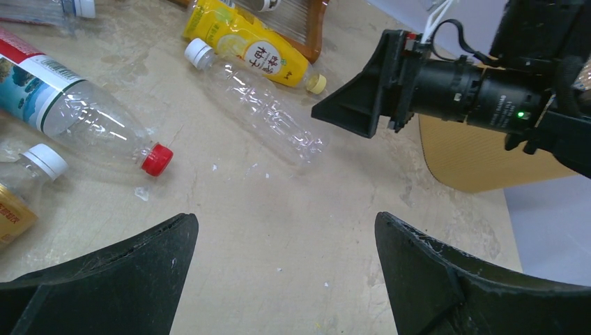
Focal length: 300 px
Q1. Estimate the camera's range to point <130, 109>. Reply in plain English.
A1. The z-distance from the camera to point <130, 109> is 34.2 cm.

Q2. Estimate the camera's range to the red-capped bottle at <90, 118>. Reply in plain English.
A2. The z-distance from the camera to the red-capped bottle at <90, 118> is 26.8 cm.

Q3. Estimate the camera's range to point <249, 17>. Reply in plain English.
A3. The z-distance from the camera to point <249, 17> is 38.8 cm.

